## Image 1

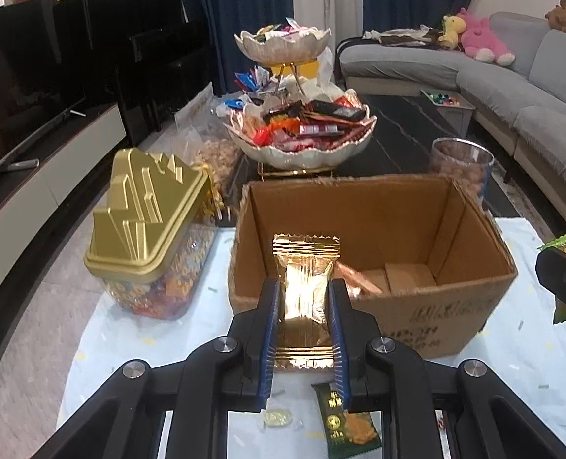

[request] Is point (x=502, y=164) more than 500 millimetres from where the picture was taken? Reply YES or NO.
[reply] YES
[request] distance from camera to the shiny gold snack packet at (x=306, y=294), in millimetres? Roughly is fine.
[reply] 120 millimetres
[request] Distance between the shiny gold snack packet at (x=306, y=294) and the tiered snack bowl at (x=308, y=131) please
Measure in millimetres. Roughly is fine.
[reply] 419 millimetres
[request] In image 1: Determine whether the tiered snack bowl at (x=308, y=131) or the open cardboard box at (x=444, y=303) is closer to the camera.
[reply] The open cardboard box
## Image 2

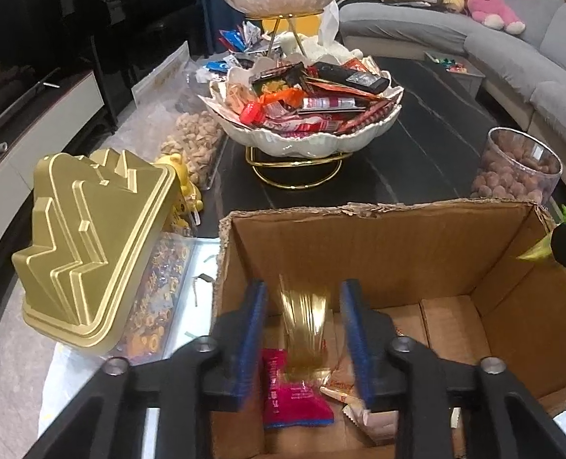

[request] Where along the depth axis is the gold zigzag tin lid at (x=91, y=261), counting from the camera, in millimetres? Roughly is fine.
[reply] 209 millimetres
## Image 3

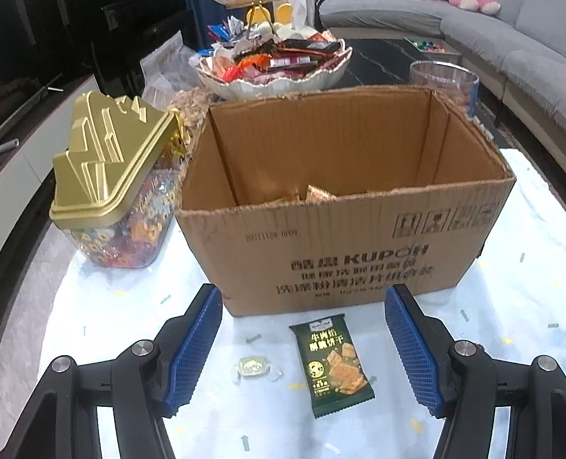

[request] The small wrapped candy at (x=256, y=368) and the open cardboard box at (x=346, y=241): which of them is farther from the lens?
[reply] The small wrapped candy
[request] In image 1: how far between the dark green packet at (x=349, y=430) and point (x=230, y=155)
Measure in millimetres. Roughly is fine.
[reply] 574 millimetres
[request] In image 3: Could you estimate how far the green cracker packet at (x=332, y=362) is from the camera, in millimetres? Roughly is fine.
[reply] 241 millimetres
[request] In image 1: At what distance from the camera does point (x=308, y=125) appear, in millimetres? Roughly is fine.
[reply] 496 millimetres
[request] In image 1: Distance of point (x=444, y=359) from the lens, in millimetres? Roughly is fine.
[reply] 288 millimetres
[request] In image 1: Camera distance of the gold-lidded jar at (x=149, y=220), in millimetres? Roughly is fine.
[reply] 335 millimetres
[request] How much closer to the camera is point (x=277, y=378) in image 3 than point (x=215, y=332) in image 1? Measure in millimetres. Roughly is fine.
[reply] 107 millimetres
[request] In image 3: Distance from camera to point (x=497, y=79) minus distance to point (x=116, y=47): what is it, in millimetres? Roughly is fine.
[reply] -345 millimetres
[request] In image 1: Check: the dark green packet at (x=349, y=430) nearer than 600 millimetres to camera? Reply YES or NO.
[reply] YES
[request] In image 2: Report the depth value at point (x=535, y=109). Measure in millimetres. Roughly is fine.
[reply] 813 millimetres
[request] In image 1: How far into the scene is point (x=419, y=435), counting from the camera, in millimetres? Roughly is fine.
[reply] 45 millimetres
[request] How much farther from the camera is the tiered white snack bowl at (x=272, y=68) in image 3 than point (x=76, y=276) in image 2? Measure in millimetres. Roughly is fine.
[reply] 243 millimetres
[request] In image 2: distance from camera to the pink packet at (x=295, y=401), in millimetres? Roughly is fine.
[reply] 208 millimetres
